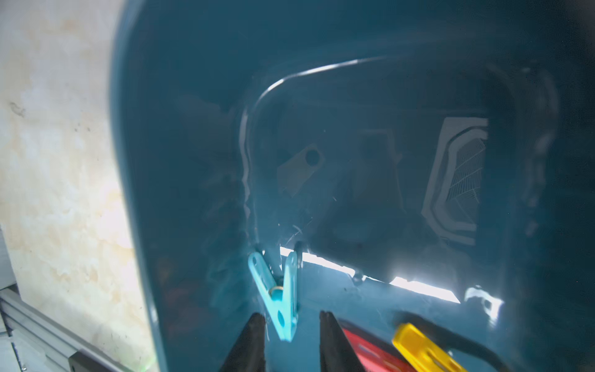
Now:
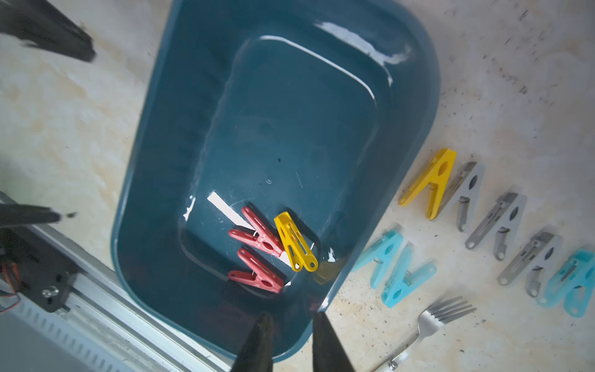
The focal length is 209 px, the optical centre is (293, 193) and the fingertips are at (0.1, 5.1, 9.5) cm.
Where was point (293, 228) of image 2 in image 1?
[438, 358]
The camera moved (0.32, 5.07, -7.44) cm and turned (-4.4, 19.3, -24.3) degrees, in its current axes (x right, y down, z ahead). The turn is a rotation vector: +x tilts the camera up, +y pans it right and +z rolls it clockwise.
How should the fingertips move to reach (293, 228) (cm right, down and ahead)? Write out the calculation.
In image 1: (438, 358)
Lens distortion: small
With the camera's turn undone = (438, 358) rotated by (4.4, -19.3, 24.3) degrees = (286, 343)
Parallax in y = 343 − 228 = 115 px
Pixels from centre = 343 − 193 = 150 px
Depth = (focal length × move down − pixels from centre × move ahead) / parallax = (209 × 5.07 − 150 × (-7.44)) / 115 = (1059.63 − (-1116)) / 115 = 2175.63 / 115 = 18.9 cm
Right of the camera ≈ 0.0 cm
Down from the camera ≈ 3.0 cm
From the fingertips = (right, down, depth) − fingertips = (0.0, 3.0, 18.9) − (0.1, 5.1, 9.5) = (-0.1, -2.1, 9.4) cm
Between the fingers? no
